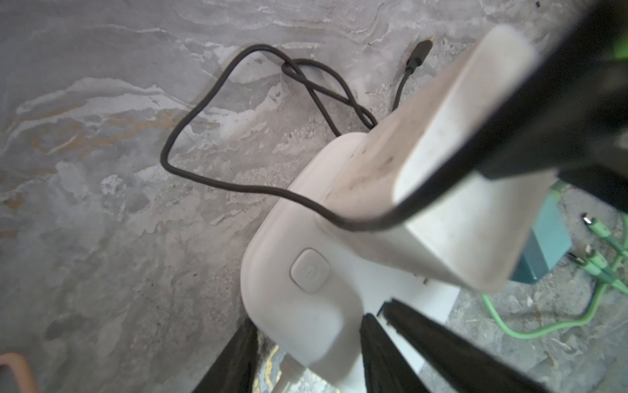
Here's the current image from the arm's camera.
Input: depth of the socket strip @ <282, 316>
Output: It's roughly 8.8 centimetres from the lens.
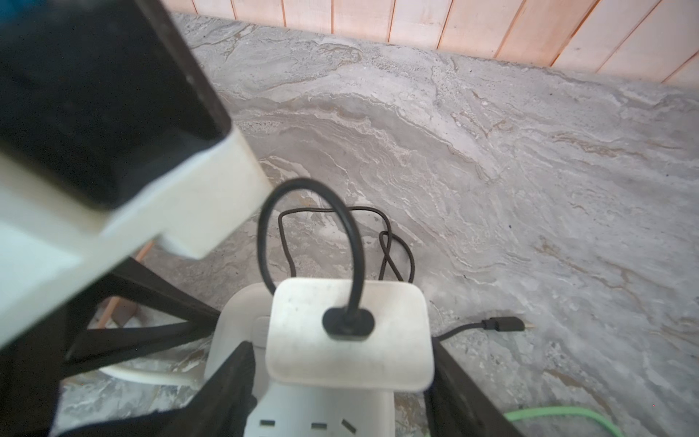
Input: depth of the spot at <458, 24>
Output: It's roughly 29.5 centimetres from the lens.
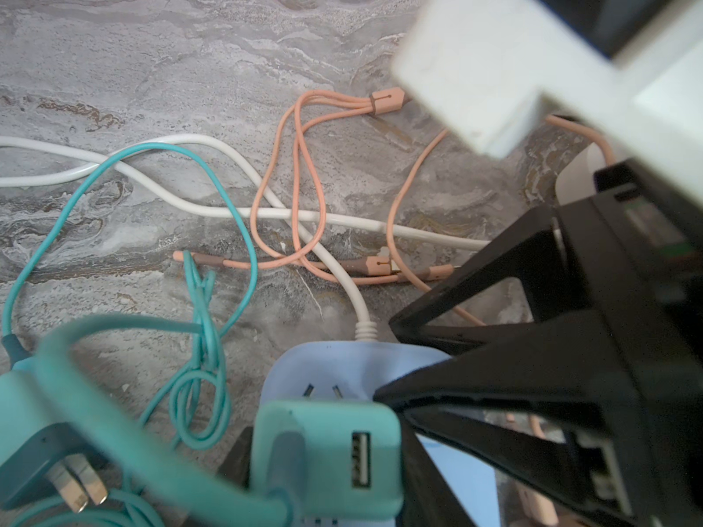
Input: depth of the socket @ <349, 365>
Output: It's roughly 13.1 centimetres from the lens.
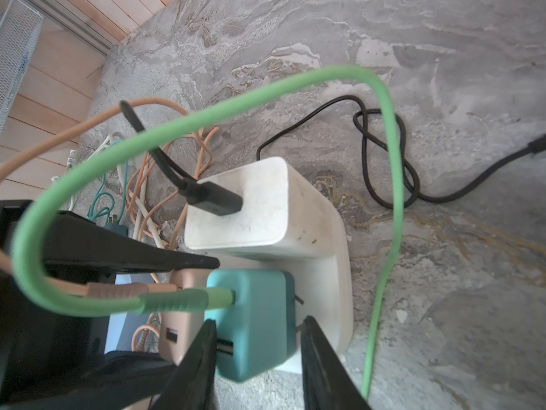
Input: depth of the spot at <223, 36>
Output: It's roughly 28.4 centimetres from the lens.
